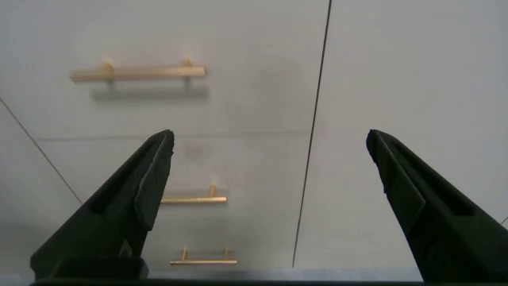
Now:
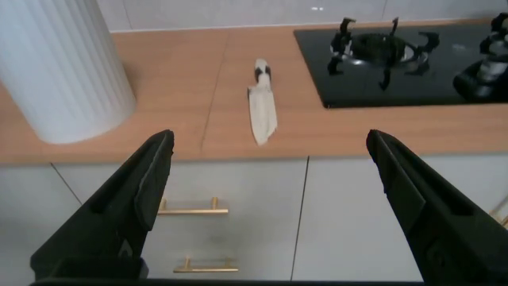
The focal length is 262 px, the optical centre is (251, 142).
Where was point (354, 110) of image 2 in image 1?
out of view
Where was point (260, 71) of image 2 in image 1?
out of view
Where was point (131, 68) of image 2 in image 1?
out of view
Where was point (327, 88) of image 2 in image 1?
out of view
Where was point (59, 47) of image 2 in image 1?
out of view
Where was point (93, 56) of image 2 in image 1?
out of view
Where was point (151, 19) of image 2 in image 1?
out of view
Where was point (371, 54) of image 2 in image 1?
out of view
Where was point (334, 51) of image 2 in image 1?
out of view
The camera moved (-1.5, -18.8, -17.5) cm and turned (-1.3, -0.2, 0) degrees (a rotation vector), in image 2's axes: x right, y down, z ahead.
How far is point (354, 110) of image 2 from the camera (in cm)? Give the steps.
In image 1: out of view, so can't triangulate
Depth ≈ 42.9 cm
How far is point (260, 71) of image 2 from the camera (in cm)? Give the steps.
In image 1: out of view, so can't triangulate
Depth ≈ 50.2 cm
